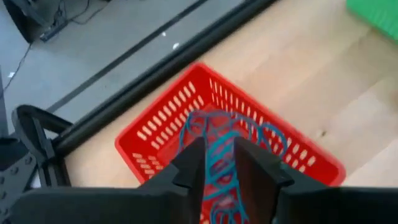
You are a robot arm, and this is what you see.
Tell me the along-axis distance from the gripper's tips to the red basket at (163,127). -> ~9.7 centimetres
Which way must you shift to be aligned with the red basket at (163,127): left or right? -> left
